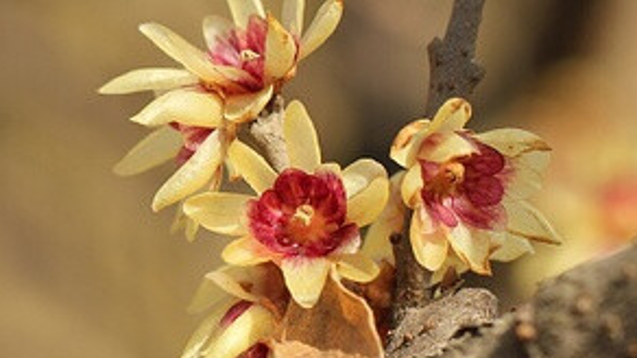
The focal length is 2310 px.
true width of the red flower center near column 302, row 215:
0.013m
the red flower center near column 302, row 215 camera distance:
0.265m
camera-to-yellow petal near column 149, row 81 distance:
0.270m
